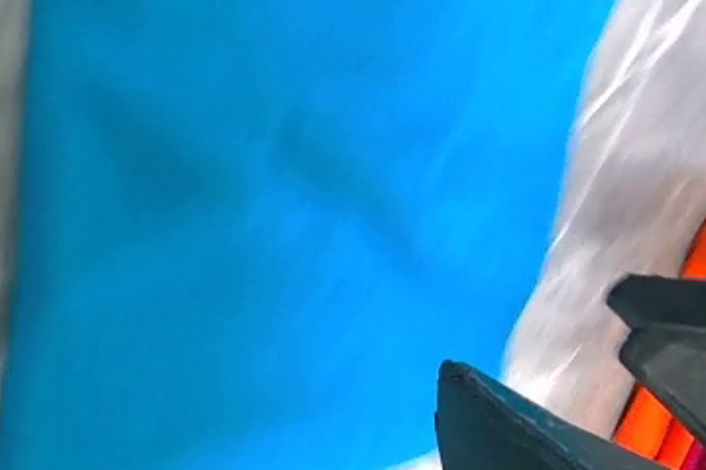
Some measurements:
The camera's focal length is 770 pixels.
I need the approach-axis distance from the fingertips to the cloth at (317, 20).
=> 107 mm
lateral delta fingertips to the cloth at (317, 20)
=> right 25 mm
